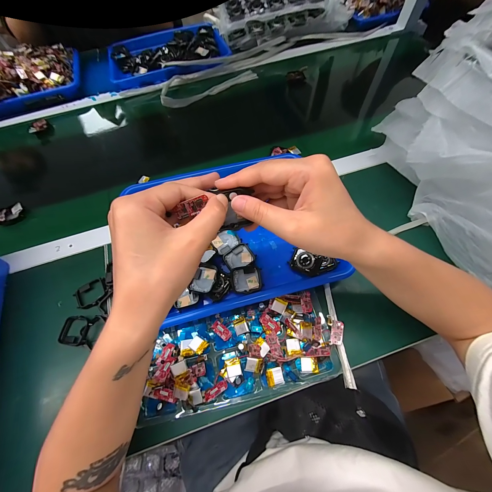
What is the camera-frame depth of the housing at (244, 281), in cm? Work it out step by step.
Edges: (231, 279), (261, 279)
Physical span across the line of sight: about 4.3 cm
Span in pixels = 261 - 231 = 30 px
Focal length: about 230 px
Depth = focal length * physical span / span in pixels = 230 * 4.3 / 30 = 33.0 cm
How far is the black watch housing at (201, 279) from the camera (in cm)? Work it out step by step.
Edges: (211, 266), (198, 293)
Physical span across the line of sight: about 4.1 cm
Span in pixels = sqrt((211 - 198)^2 + (293 - 266)^2) = 30 px
Depth = focal length * physical span / span in pixels = 230 * 4.1 / 30 = 31.4 cm
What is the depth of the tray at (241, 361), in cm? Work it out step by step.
Edges: (146, 384), (343, 327)
Physical span across the line of sight: about 26.3 cm
Span in pixels = sqrt((343 - 146)^2 + (384 - 327)^2) = 205 px
Depth = focal length * physical span / span in pixels = 230 * 26.3 / 205 = 29.5 cm
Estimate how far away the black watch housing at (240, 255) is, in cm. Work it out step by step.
Edges: (227, 267), (251, 250)
Physical span across the line of sight: about 4.4 cm
Span in pixels = sqrt((251 - 227)^2 + (267 - 250)^2) = 29 px
Depth = focal length * physical span / span in pixels = 230 * 4.4 / 29 = 34.9 cm
